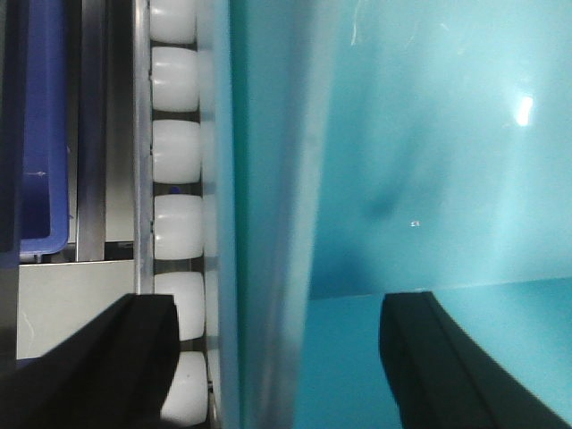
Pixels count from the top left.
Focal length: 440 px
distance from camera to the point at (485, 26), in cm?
The camera is 20.6 centimeters from the point at (485, 26).
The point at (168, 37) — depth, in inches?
Estimated at 8.5 inches.
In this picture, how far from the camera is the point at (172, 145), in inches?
About 8.4 inches.
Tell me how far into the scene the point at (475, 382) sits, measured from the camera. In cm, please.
I'd say 7.6 centimeters.
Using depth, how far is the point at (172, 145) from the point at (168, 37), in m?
Looks like 0.053 meters.
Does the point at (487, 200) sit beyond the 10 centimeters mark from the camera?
yes
